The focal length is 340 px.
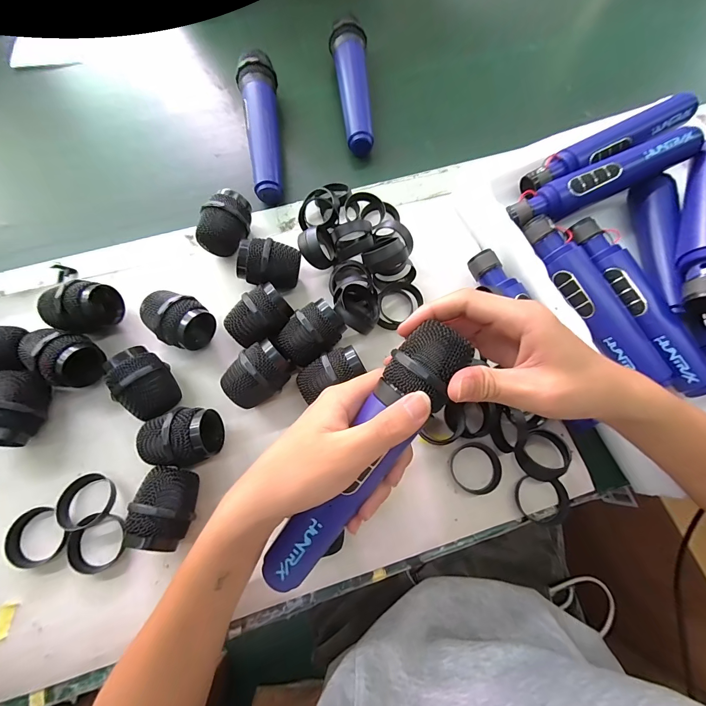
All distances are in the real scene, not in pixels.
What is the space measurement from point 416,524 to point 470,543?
5.0 centimetres

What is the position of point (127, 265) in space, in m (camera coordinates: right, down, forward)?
(-0.241, -0.094, 0.361)

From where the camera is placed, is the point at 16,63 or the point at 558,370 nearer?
the point at 558,370

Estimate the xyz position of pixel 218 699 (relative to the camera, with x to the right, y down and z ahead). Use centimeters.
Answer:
(-32.7, 84.1, 82.0)

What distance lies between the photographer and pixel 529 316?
20.4cm

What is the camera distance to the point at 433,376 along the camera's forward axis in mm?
202

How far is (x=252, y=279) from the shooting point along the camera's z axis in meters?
0.326

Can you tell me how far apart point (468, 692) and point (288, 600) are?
0.177m

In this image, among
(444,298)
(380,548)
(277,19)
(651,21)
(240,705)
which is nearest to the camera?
(444,298)

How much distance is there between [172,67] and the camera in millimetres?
497

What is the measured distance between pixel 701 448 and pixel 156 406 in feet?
1.324

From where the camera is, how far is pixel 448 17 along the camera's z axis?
1.667 ft

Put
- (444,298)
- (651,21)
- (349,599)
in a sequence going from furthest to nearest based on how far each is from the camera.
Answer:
1. (651,21)
2. (349,599)
3. (444,298)

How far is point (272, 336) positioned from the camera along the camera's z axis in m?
0.306

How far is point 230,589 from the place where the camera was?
21.7 cm

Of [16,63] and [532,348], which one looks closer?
[532,348]

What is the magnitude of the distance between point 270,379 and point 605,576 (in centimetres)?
80.3

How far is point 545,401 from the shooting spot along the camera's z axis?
7.73 inches

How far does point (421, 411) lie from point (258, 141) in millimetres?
374

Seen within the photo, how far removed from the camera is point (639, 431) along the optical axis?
0.746ft

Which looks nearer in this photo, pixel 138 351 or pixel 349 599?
pixel 138 351

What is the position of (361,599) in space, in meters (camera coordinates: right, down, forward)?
(0.010, 0.316, 0.434)

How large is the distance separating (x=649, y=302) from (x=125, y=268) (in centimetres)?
51.7
